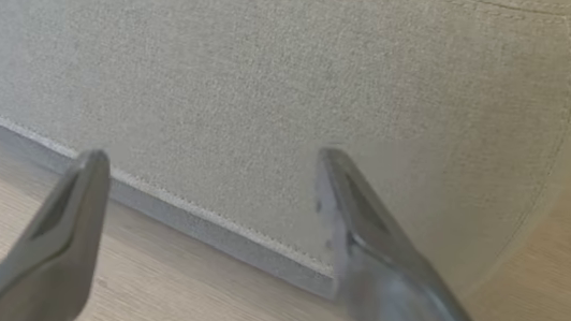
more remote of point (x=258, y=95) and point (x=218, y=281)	point (x=218, y=281)
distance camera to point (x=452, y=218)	34 centimeters
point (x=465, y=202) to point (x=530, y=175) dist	4 centimeters
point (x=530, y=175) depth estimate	32 centimeters
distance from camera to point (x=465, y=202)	33 centimeters
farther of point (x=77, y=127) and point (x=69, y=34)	point (x=77, y=127)
